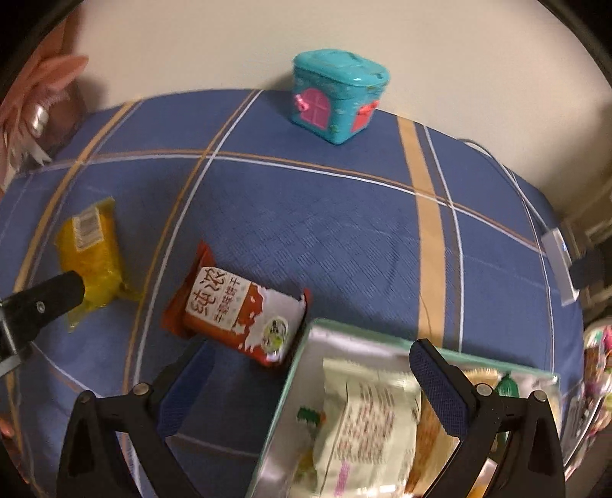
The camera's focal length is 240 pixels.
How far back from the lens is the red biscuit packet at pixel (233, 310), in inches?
Approximately 4.8 inches.

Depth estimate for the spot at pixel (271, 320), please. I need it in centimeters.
Maybe 12.3 centimeters.

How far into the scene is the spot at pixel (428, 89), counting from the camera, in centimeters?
Roughly 21.8 centimeters from the viewpoint.

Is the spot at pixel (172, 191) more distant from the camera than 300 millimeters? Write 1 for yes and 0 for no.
0

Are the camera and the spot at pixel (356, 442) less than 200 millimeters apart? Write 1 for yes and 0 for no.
1

